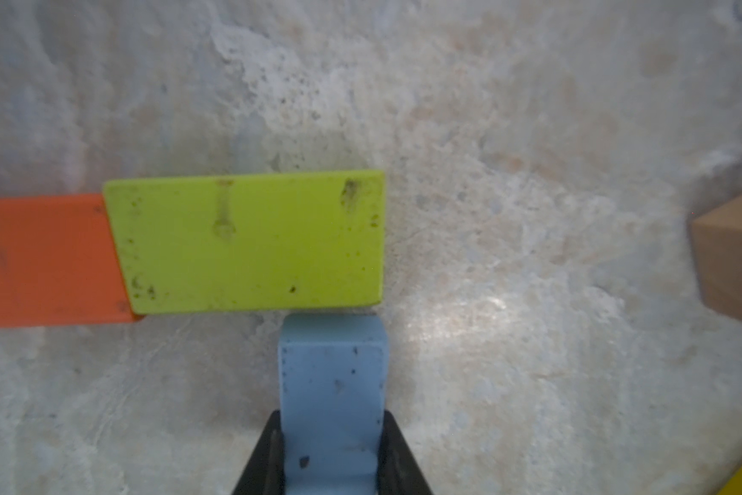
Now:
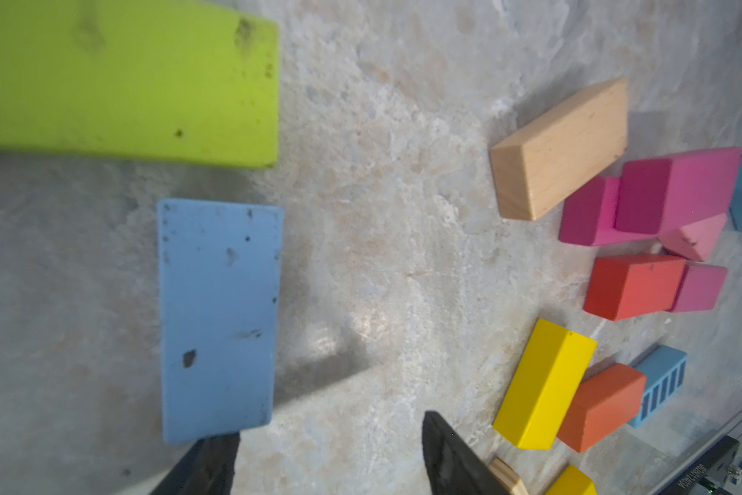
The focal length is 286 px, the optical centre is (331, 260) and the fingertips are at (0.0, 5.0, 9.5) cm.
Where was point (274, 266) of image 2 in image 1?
[378, 392]
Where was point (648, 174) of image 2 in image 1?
out of view
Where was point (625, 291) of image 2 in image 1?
out of view
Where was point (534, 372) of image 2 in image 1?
out of view
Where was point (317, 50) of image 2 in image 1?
[429, 157]
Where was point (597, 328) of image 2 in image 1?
out of view
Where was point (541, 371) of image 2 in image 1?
out of view
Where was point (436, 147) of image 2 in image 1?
[591, 232]
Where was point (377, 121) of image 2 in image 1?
[505, 215]
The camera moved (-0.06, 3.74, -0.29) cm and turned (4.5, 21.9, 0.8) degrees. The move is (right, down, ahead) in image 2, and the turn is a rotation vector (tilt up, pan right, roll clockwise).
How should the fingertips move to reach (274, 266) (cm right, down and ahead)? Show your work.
Match in image 1: (378, 392)
Lens distortion: small
Corrected for the turn = (378, 392) rotated by (-4.5, -21.9, -0.8) degrees = (269, 422)
Shift in y = 422 - 266 = 156 px
Pixels from centre = 422 - 260 = 162 px
Depth = (focal length * move down - pixels from centre * move ahead) / shift = (286 * 3.74 - 162 * (-0.29)) / 156 = (1069.64 - (-46.98)) / 156 = 1116.62 / 156 = 7.2 cm
Right of the camera = (x - centre x) * depth / focal length = (274 - 331) * 7.2 / 286 = -1.4 cm
Down from the camera = (y - centre y) * depth / focal length = (266 - 260) * 7.2 / 286 = 0.2 cm
From the fingertips = (right, down, depth) - fingertips = (-1.4, 0.2, 7.2) - (0.0, 5.0, 9.5) = (-1.4, -4.8, -2.3) cm
Is that point where the fingertips would close? no
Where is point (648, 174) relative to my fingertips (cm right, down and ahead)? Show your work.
Match in image 1: out of view, so can't triangulate
Estimated depth ~ 11.6 cm
Right of the camera ~ 12.9 cm
Down from the camera ~ -3.3 cm
From the fingertips = (right, down, depth) - fingertips = (12.9, -3.3, 11.6) - (0.0, 5.0, 9.5) = (12.9, -8.3, 2.1) cm
Is that point where the fingertips would close? no
